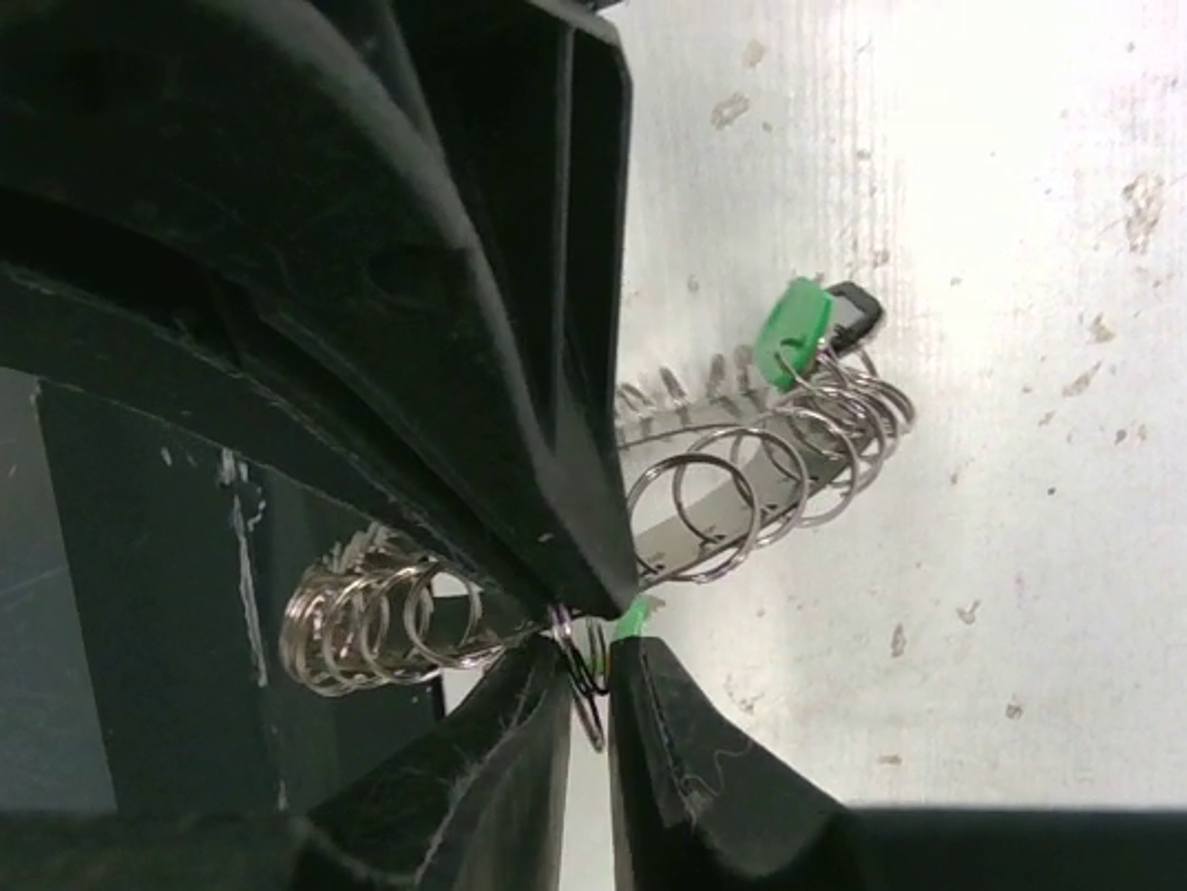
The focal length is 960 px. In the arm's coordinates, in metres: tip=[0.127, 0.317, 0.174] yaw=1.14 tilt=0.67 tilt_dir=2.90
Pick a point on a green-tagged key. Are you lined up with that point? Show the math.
Green-tagged key: at (790, 332)
Spot straight below the gripper: (585, 646)
Offset right in the picture ≈ 0.035 m
Offset up in the picture ≈ 0.045 m
Picture right, in the arm's axes = (cos(yaw), sin(yaw)) = (cos(1.14), sin(1.14)) = (0.418, 0.909)
Picture up, in the arm's axes = (-sin(yaw), cos(yaw)) = (-0.909, 0.418)
Move = offset right × picture right + offset up × picture up = 0.035 × (0.418, 0.909) + 0.045 × (-0.909, 0.418) = (-0.026, 0.051) m
Target = tip + move = (0.127, 0.317) + (-0.026, 0.051) = (0.101, 0.368) m
Length of the move = √((-0.026)² + 0.051²) = 0.057 m
Lined up (within 0.02 m)? 0.057 ≥ 0.02, so no
